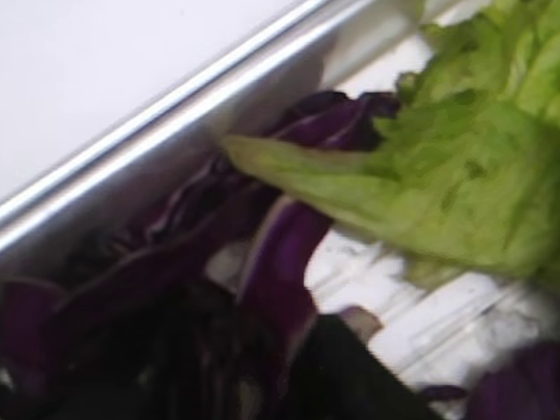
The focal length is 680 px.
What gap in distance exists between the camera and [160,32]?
141 millimetres

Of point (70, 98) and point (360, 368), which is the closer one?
point (360, 368)

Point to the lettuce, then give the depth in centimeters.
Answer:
[517,156], 12.5 centimeters

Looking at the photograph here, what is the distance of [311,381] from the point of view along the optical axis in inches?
4.31

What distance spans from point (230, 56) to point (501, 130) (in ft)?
0.169

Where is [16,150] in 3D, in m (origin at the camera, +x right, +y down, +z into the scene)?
(-0.054, -0.012, 0.137)

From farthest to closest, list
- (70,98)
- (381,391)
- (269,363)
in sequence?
(70,98) > (269,363) > (381,391)

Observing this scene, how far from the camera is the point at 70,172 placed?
102 mm

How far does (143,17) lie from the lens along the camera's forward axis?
140 mm

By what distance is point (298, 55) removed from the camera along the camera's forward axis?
11.3cm

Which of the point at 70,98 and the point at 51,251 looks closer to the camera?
the point at 51,251

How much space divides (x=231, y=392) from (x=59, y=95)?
71 mm

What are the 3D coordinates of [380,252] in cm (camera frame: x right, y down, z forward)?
(1.9, 0.8, 13.6)

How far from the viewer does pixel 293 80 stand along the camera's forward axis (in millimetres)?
120

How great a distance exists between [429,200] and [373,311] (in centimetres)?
2.6

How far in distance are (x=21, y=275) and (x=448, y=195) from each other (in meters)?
0.074

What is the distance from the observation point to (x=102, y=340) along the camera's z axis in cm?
11.0

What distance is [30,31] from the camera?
0.454ft
